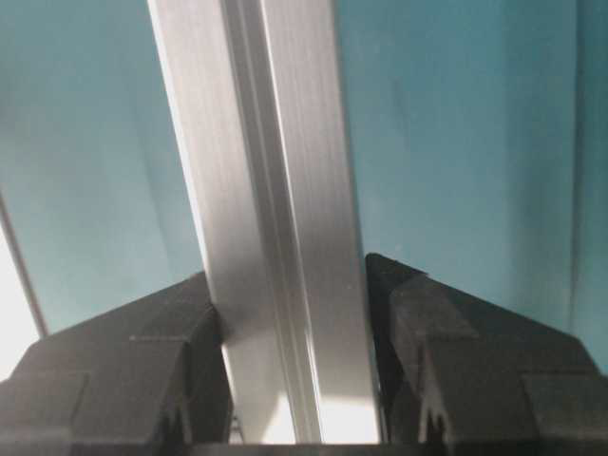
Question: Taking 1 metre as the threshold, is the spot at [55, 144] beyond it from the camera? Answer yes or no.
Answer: No

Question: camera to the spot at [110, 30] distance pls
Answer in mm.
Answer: 456 millimetres

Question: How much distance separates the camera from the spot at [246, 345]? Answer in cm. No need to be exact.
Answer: 12 centimetres

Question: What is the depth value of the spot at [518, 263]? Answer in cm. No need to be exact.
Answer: 49 centimetres

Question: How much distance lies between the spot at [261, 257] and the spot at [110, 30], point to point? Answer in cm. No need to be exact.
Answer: 40 centimetres

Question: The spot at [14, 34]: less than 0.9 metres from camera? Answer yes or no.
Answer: Yes

